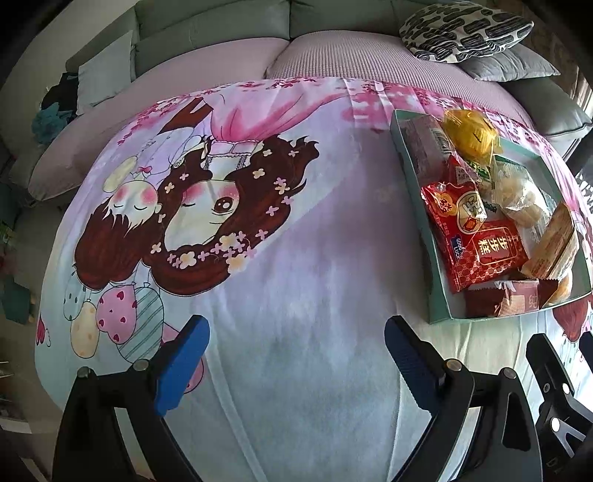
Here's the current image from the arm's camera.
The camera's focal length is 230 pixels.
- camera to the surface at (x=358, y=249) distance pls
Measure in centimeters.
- I'd estimate 17.5 cm.
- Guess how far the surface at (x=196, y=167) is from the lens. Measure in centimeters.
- About 23.3 cm.
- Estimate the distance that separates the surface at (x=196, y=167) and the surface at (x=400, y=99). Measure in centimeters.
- 31.3 cm
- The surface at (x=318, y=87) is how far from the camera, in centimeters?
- 28.7 cm from the camera.
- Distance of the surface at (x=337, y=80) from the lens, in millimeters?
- 303 mm, roughly.
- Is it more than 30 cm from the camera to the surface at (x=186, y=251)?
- No
